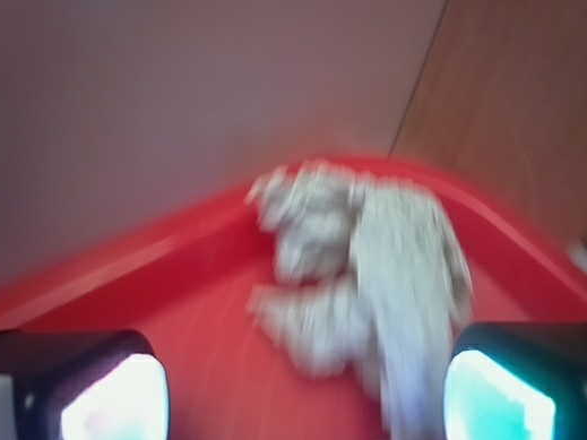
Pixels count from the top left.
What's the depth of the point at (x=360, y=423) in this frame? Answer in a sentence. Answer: The range from the camera to the point at (x=360, y=423) is 9.1cm.
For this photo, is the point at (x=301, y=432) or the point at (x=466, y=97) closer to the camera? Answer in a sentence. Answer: Of the point at (x=466, y=97) and the point at (x=301, y=432), the one nearer the lens is the point at (x=301, y=432).
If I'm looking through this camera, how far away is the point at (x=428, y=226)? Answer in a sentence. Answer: The point at (x=428, y=226) is at a depth of 10.1cm.
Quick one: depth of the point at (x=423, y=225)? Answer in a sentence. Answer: The range from the camera to the point at (x=423, y=225) is 10.0cm.
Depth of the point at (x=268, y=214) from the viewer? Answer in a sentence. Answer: From where the picture was taken, the point at (x=268, y=214) is about 10.9cm away.
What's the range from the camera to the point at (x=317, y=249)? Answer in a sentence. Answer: The depth at the point at (x=317, y=249) is 10.4cm.
